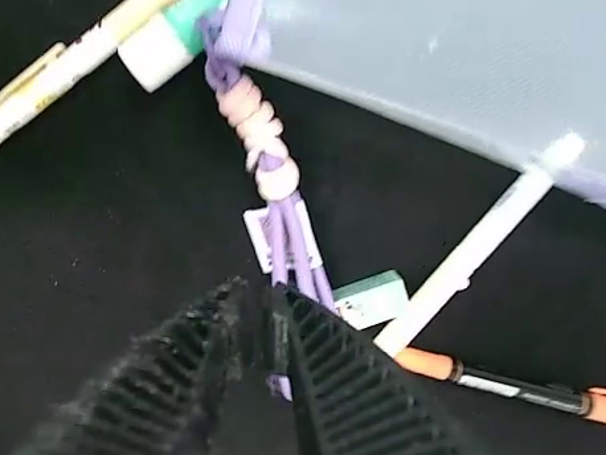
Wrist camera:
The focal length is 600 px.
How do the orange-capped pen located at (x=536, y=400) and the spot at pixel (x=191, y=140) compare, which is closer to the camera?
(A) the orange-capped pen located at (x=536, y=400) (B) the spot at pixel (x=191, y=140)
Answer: (B) the spot at pixel (x=191, y=140)
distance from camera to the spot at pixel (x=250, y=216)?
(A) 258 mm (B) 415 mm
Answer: (A) 258 mm
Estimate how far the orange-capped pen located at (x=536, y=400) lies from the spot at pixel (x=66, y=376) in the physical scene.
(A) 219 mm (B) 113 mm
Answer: (A) 219 mm
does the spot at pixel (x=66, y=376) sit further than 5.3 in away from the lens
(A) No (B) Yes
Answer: (B) Yes
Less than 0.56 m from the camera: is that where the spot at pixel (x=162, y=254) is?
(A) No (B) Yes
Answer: (B) Yes
